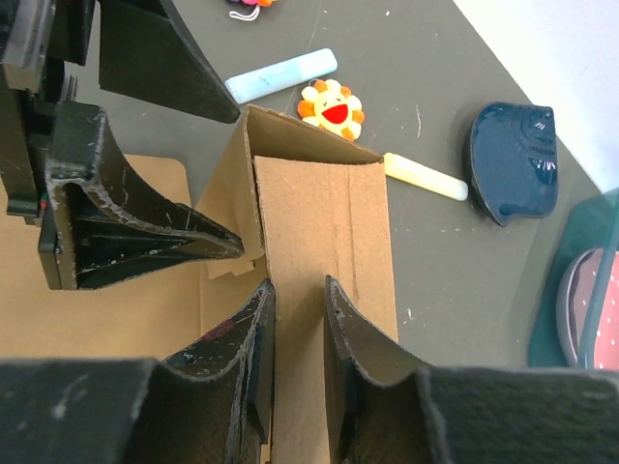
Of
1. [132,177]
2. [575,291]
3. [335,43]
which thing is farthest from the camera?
[575,291]

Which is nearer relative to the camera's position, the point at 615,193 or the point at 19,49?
the point at 19,49

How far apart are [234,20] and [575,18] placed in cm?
42.7

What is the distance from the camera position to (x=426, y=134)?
0.44m

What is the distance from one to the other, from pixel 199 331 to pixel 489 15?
54.8 centimetres

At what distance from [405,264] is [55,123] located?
35.2 centimetres

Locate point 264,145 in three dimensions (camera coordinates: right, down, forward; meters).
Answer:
(-0.020, -0.039, 0.166)

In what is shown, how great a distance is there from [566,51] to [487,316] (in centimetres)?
37.3

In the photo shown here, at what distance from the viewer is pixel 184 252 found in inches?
7.01

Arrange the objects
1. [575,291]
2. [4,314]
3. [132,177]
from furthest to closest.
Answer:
[575,291] → [4,314] → [132,177]

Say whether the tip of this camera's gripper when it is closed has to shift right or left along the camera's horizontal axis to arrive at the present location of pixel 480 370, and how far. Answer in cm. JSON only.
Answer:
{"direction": "right", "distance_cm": 1.9}

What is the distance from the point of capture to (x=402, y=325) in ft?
1.26

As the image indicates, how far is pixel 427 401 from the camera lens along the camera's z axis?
0.103 ft

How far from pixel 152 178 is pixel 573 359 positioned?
503 millimetres

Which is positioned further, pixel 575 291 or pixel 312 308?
pixel 575 291

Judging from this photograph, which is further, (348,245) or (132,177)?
(348,245)

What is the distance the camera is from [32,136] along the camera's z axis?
129 mm

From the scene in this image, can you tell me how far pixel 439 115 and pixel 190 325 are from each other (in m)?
0.37

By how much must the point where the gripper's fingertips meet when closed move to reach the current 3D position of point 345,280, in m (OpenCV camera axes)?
(0.018, -0.002, 0.005)

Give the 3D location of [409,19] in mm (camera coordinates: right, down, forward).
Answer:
(124, -266, 463)

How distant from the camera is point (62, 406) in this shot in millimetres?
31

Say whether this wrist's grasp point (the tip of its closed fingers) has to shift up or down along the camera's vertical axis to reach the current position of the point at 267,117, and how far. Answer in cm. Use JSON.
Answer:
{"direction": "up", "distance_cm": 6.8}

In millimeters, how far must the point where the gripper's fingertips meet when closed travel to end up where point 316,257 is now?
13

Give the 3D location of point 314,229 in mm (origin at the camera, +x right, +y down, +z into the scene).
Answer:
(2, -2, 153)

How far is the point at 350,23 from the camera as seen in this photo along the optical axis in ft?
1.37

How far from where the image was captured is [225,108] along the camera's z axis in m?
0.23

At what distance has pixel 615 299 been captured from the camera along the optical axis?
52.3 cm
